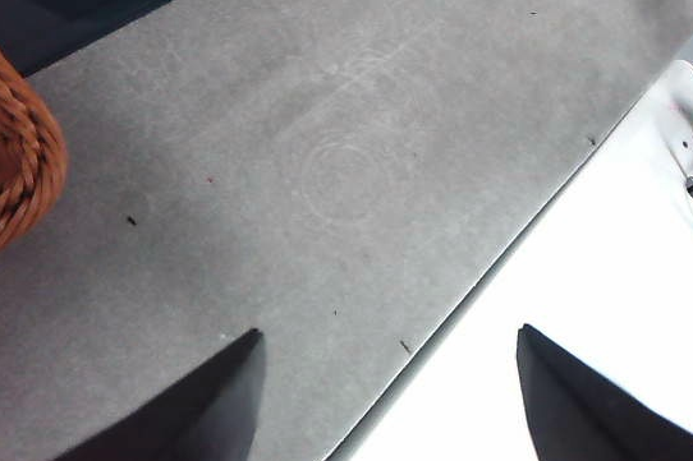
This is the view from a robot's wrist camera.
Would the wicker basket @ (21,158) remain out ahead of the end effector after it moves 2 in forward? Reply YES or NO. YES.
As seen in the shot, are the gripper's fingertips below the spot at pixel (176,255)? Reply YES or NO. YES.
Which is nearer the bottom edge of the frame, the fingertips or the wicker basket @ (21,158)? The fingertips.
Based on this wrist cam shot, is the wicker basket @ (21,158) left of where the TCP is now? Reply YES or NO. YES.
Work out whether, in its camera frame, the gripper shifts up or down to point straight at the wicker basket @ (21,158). Up.
